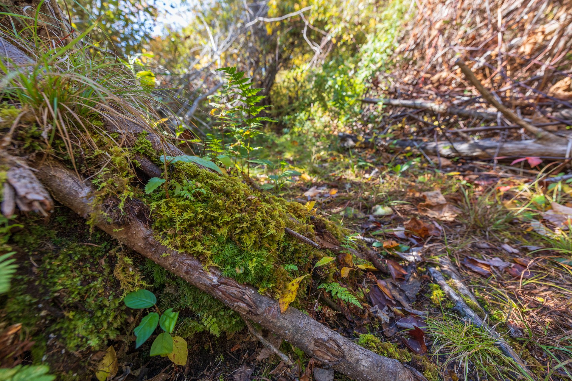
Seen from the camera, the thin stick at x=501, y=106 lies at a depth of 1.483 meters.
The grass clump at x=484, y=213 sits 1.030 meters from the camera.
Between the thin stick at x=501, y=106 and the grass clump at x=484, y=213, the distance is 0.844 meters.
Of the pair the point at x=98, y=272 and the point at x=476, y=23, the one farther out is the point at x=476, y=23.
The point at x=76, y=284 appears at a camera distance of 0.502 meters.
